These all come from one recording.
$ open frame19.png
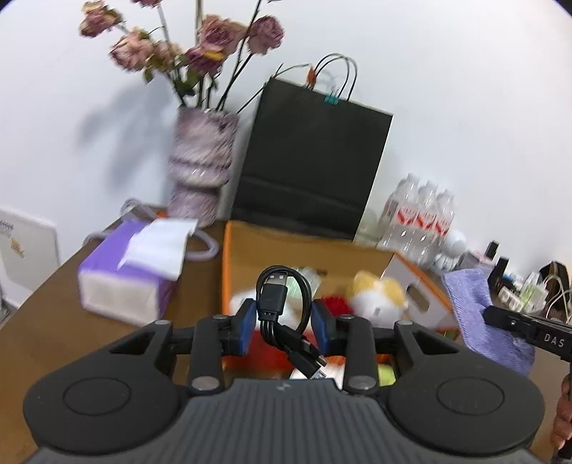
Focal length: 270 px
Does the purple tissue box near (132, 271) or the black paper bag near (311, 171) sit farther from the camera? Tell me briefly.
My answer is the black paper bag.
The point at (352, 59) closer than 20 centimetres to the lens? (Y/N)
N.
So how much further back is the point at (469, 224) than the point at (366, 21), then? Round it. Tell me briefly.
23 centimetres, approximately.
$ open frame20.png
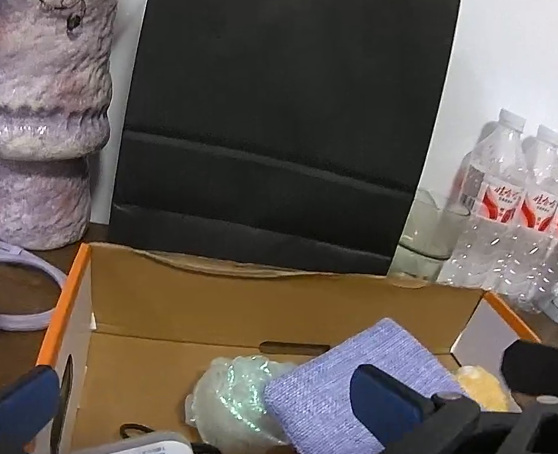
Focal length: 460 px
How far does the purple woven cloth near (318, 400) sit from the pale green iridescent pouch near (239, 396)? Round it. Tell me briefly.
That's roughly 4 centimetres.
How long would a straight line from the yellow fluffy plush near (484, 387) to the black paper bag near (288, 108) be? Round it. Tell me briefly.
About 26 centimetres, straight-line.
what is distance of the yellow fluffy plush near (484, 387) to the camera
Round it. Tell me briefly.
Roughly 27 centimetres.
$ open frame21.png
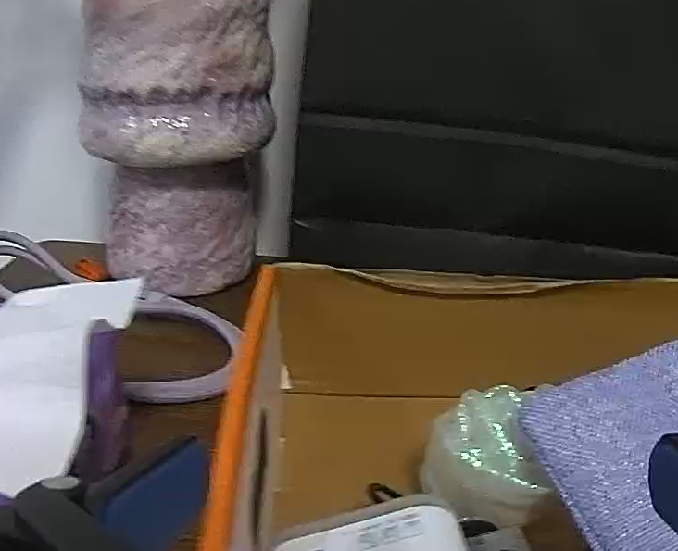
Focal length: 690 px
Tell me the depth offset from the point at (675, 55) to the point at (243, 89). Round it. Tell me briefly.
Just about 6 centimetres.
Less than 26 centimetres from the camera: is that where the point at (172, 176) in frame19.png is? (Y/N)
N.
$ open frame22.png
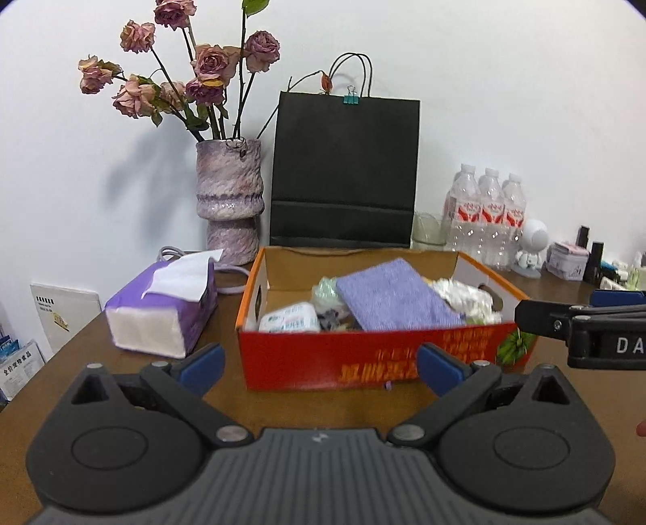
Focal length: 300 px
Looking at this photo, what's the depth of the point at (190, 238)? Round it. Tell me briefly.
About 68 centimetres from the camera.
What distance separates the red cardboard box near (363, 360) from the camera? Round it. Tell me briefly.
Approximately 26 centimetres.
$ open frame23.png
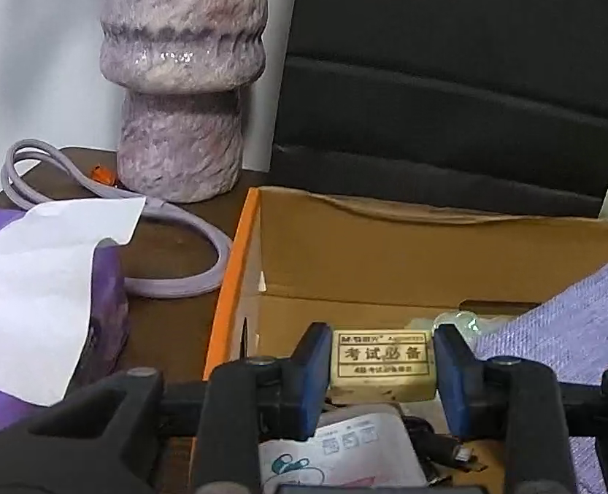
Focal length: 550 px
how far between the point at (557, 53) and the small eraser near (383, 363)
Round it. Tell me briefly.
About 30 centimetres, straight-line.
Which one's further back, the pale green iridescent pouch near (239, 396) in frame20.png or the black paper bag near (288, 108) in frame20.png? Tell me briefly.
The black paper bag is the more distant one.
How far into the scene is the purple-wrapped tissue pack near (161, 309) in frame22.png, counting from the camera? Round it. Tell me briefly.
It's roughly 28 centimetres from the lens.
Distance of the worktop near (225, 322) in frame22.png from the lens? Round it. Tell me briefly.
Estimated at 38 centimetres.
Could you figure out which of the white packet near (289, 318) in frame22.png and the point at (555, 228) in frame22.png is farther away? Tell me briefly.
The point at (555, 228) in frame22.png is the more distant one.
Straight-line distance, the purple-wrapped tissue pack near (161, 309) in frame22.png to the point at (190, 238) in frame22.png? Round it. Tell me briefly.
About 45 centimetres, straight-line.
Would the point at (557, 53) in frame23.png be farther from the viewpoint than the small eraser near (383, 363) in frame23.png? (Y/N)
Y.
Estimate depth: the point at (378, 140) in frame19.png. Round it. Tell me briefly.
Its depth is about 47 centimetres.
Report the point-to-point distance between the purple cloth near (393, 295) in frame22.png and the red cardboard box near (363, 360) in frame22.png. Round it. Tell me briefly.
11 centimetres or so.
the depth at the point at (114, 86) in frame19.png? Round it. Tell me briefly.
About 49 centimetres from the camera.
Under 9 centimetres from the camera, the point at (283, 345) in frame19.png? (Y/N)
N.
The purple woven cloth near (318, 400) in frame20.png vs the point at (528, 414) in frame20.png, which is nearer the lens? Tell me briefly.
The point at (528, 414) in frame20.png, it seems.
